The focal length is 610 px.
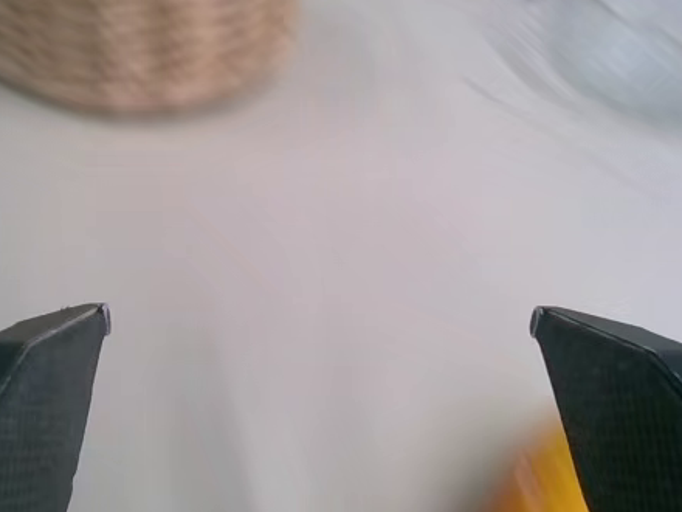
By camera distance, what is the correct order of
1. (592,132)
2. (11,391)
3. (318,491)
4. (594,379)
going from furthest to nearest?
(592,132) → (318,491) → (594,379) → (11,391)

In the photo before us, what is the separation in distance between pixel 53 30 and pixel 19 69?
31mm

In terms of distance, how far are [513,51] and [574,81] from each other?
49mm

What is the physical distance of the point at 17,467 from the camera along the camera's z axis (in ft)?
0.209

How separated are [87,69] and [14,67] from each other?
3.9 cm

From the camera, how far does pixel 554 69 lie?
45.6 centimetres

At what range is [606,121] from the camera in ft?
1.392

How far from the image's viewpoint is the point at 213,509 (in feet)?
0.593

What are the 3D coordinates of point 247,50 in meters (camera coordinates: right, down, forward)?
(-0.044, -0.096, 0.283)

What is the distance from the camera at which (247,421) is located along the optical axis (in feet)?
0.673

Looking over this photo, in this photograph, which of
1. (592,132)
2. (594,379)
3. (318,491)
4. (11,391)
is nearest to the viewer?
(11,391)

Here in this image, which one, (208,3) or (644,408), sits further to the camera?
(208,3)

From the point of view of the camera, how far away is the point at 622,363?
81 mm

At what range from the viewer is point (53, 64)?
257 mm

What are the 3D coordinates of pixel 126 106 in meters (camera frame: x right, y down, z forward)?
(-0.096, -0.067, 0.267)

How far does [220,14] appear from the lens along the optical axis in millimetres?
260

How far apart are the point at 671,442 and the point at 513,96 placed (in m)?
0.377

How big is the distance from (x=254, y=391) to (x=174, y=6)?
158 mm

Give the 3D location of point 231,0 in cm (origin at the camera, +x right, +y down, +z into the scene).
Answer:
(-4.7, -11.0, 26.1)

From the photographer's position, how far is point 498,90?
0.420 meters

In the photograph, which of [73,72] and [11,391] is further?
[73,72]

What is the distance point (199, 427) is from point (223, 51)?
16.5 centimetres
